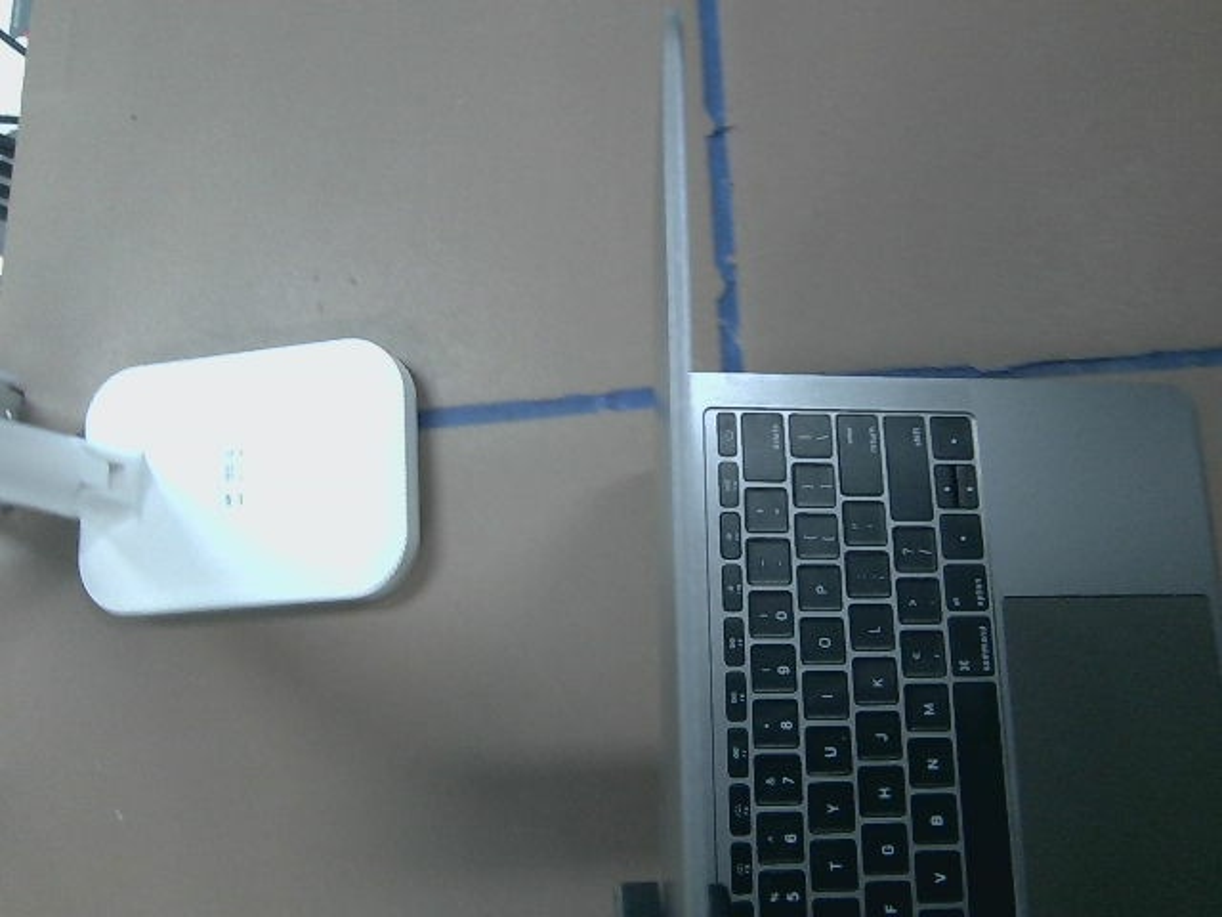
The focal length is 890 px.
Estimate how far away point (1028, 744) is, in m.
0.30
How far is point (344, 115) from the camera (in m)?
0.47
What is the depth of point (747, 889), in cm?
28.9
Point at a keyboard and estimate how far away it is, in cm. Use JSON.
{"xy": [860, 793], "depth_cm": 29.9}
